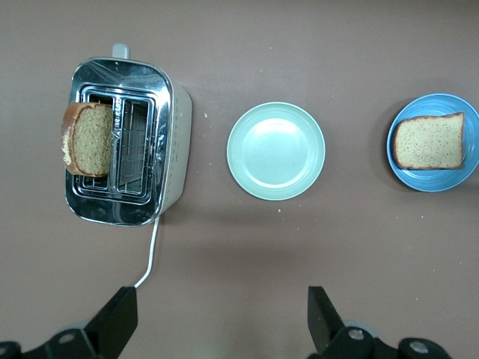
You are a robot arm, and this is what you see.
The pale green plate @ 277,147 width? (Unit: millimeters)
I'd estimate 199 mm.
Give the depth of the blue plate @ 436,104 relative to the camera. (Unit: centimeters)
Roughly 58.9 cm.
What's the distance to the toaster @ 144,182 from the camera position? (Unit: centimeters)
43.8 cm, roughly.
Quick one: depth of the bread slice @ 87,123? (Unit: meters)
Somewhere near 0.396 m.
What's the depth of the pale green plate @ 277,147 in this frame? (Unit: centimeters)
60.3 cm.
